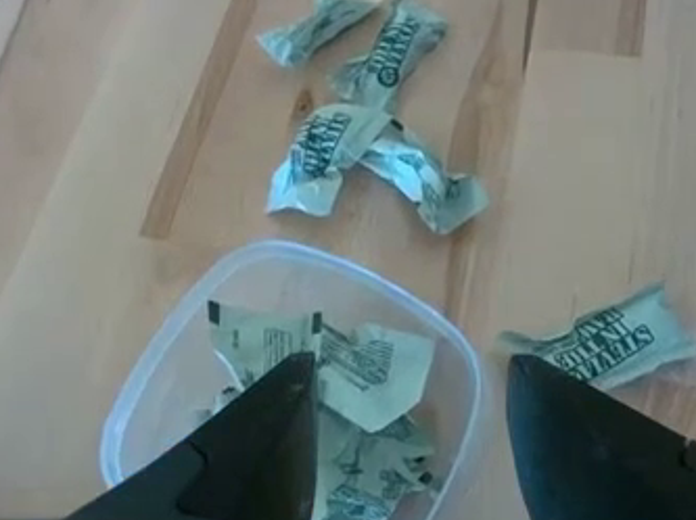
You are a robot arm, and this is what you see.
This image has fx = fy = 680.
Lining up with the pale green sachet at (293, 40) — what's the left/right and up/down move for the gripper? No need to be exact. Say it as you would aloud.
Thirty-four millimetres to the left; forty-seven millimetres up
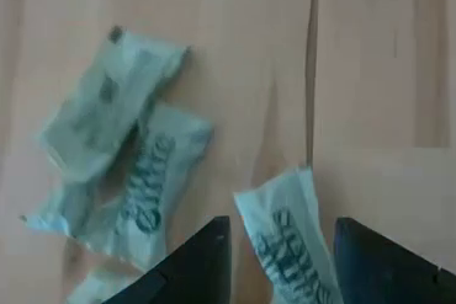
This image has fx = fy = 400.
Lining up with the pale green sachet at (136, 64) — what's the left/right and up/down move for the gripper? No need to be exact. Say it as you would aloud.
Fifty-one millimetres to the left; forty millimetres up
